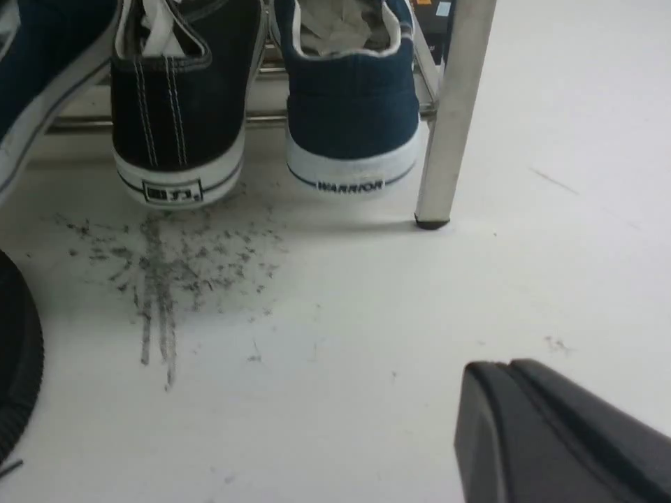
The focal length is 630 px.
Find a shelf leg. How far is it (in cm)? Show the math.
Pixel: (439, 165)
Edge pixels: (437, 109), (471, 116)
Span in the image = sqrt((471 - 437)**2 + (116 - 109)**2) = 35 px
Real span ~ 2.0 cm
Depth = focal length * real span / span in the image = 630 * 2.0 / 35 = 36.0 cm
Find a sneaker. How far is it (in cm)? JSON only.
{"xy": [188, 175], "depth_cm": 32.2}
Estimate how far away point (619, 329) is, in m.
0.356
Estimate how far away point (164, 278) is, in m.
0.402
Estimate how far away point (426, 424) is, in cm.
31.7
